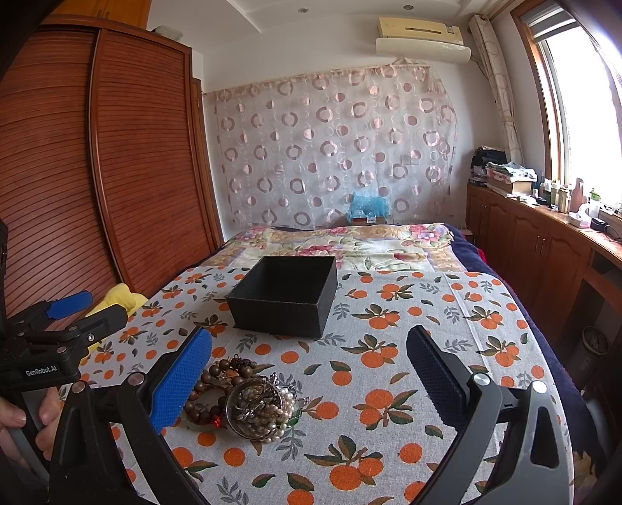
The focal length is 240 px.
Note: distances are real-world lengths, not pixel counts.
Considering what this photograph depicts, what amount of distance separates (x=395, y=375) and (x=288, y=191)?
2.14 m

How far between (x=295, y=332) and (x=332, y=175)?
1988 millimetres

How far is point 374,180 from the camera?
2.04 meters

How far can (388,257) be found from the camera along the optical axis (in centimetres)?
113.1

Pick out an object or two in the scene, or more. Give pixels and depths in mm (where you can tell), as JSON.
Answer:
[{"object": "silver bangle", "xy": [256, 407]}, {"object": "beads", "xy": [212, 384], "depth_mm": 234}]

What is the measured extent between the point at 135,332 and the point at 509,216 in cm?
195.1

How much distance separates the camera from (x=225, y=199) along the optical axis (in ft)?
7.65

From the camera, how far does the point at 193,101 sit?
1.12 metres

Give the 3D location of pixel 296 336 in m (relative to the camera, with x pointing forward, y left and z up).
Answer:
(0.306, 0.017, -0.099)

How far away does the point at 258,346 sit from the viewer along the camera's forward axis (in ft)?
0.97

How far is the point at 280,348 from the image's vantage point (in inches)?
11.43

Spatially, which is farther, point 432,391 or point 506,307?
point 506,307

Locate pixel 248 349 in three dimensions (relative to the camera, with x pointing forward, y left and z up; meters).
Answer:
(0.295, 0.081, -0.115)

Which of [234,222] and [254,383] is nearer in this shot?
[254,383]

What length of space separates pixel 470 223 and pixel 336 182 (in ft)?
4.37

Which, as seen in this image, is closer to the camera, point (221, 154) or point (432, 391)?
point (432, 391)

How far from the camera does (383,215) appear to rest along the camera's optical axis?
1965 mm

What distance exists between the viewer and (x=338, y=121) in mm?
1849
